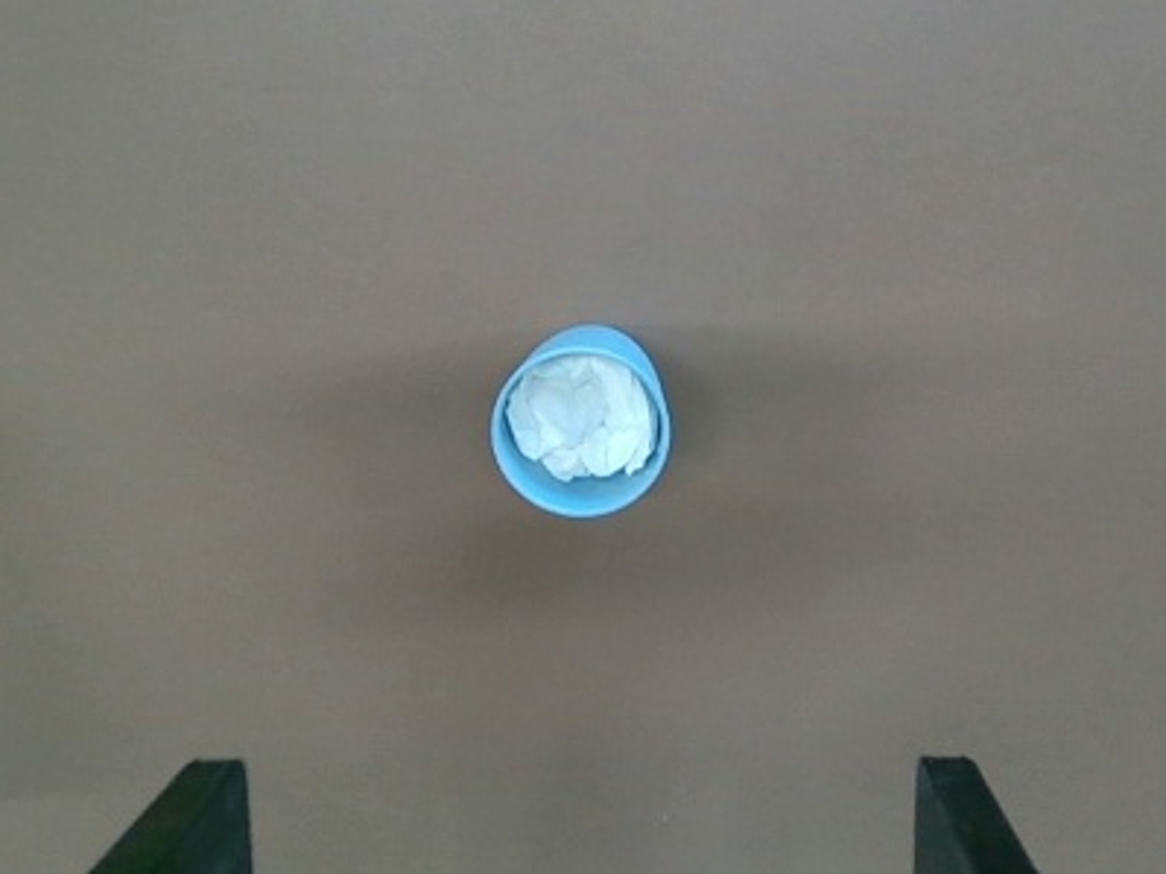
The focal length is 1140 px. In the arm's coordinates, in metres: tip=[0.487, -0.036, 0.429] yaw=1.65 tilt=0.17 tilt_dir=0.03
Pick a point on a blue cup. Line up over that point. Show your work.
Blue cup: at (562, 495)
Spot straight below the gripper: (644, 255)
Offset right in the image ≈ -0.038 m
Offset up in the image ≈ -0.093 m
Image right, in the arm's axes = (cos(yaw), sin(yaw)) = (cos(1.65), sin(1.65)) = (-0.079, 0.997)
Image up, in the arm's axes = (-sin(yaw), cos(yaw)) = (-0.997, -0.079)
Move = offset right · image right + offset up · image up = -0.038 · (-0.079, 0.997) + (-0.093) · (-0.997, -0.079) = (0.096, -0.031) m
Goal = tip + move = (0.487, -0.036) + (0.096, -0.031) = (0.583, -0.067) m
Length of the move = √(0.096² + (-0.031)²) = 0.101 m
Lined up before the move (within 0.02 m)? 0.101 ≥ 0.02, so no
